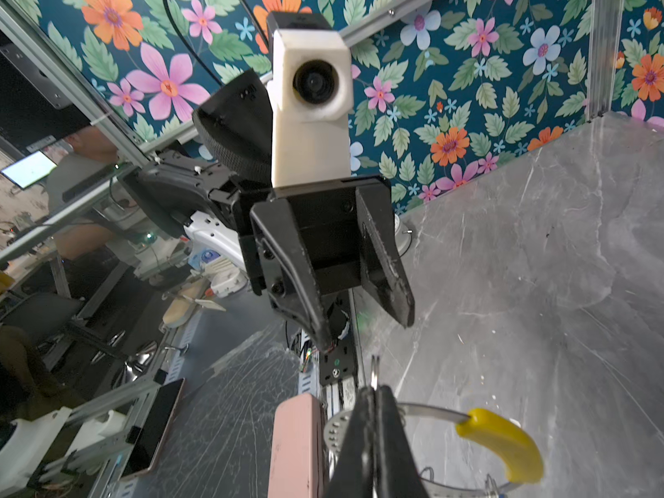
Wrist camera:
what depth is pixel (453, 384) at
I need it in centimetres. about 39.1 centimetres
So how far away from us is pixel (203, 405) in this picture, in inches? about 24.4 inches
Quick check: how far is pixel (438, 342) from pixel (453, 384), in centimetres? about 6.6 centimetres
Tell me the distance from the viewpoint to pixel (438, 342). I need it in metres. about 0.443 metres
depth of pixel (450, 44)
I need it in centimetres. about 56.0 centimetres
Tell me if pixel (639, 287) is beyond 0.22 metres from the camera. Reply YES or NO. YES
